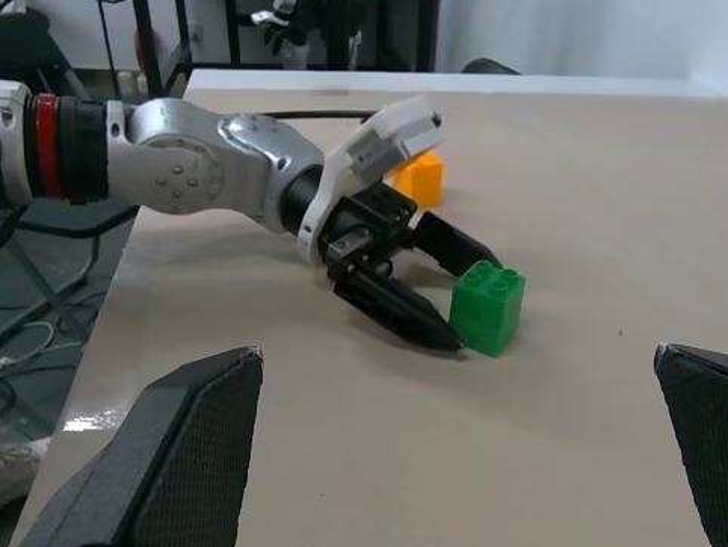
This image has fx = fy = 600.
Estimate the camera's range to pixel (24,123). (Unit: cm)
32.7 cm.
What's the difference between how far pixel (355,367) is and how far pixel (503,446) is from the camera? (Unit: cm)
4.4 cm.
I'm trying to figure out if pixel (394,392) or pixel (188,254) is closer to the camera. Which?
Pixel (394,392).
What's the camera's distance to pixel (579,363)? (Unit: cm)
31.3 cm.
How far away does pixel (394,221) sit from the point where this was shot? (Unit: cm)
33.7 cm.
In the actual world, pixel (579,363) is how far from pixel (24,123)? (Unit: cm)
32.0 cm.
